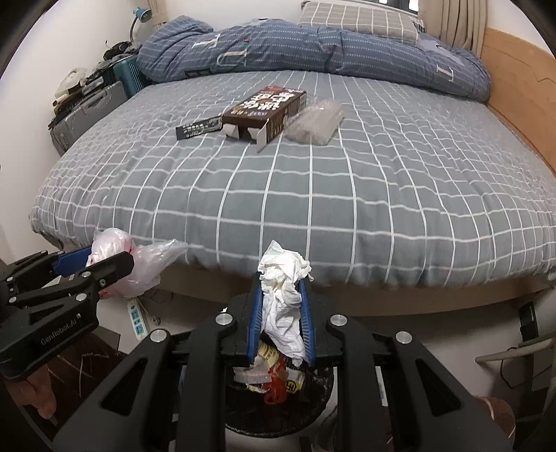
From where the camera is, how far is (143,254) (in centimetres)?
14.3

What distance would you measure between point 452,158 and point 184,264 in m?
0.492

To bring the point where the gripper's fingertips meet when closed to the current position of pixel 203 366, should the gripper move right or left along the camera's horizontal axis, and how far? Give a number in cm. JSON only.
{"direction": "left", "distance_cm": 2.5}

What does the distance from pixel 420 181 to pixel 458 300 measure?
29.2cm

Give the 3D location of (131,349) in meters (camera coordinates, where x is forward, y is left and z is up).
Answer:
(0.550, 0.569, -0.461)

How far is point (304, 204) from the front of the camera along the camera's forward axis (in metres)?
0.225

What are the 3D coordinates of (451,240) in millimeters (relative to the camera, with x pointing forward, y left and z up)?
(204, -208, -16)

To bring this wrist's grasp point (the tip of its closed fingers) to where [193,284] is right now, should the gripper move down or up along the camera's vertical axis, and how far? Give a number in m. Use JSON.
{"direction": "down", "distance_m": 0.071}

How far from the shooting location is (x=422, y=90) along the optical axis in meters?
0.668

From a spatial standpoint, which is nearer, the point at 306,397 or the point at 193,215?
the point at 193,215

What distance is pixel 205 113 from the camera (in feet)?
1.370

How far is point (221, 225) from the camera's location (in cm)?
22.8

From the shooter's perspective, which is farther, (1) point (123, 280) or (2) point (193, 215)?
(2) point (193, 215)

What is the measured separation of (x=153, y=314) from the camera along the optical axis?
0.644 m

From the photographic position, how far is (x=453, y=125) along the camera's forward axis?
394mm

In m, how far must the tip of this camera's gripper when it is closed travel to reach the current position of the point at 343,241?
0.107

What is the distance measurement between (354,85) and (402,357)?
31.32 inches

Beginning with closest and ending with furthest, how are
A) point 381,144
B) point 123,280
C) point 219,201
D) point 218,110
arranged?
point 123,280 < point 219,201 < point 381,144 < point 218,110

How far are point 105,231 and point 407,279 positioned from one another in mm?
311

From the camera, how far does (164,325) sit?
62.3cm

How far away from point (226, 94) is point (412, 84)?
2.634 ft

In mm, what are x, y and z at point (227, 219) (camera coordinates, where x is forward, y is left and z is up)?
(229, 60, 8)

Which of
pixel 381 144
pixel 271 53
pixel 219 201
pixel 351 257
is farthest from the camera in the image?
pixel 271 53

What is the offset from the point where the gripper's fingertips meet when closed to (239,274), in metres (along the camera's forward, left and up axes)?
(0.110, 0.051, -0.018)

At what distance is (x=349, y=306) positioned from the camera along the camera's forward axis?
0.350 meters

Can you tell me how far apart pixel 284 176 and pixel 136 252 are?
0.179 m
